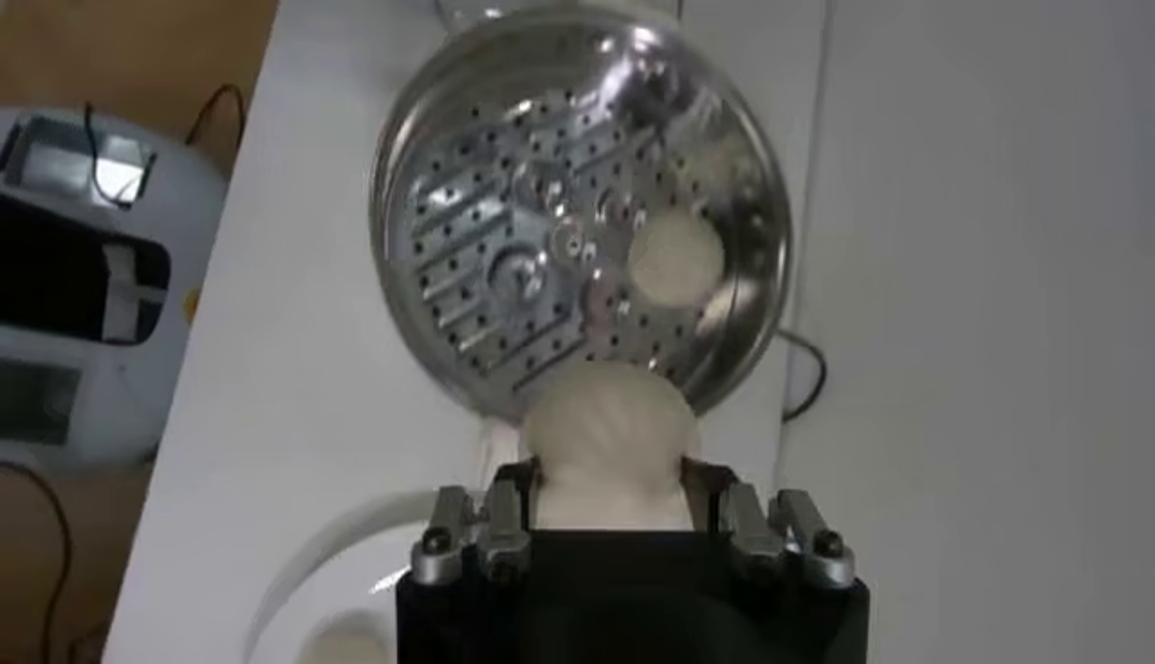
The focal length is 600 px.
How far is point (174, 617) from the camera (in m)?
0.489
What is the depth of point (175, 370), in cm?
94.3
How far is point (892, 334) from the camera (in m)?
0.703
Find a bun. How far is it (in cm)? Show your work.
Location: (672, 255)
Edge pixels: (639, 291), (712, 227)
Span in the image = sqrt((712 - 639)^2 + (291 - 227)^2) = 97 px
Physical span ≈ 7.4 cm
Depth = focal length * physical span / span in the image = 600 * 7.4 / 97 = 45.8 cm
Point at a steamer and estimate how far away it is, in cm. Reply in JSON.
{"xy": [578, 217], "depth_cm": 46.6}
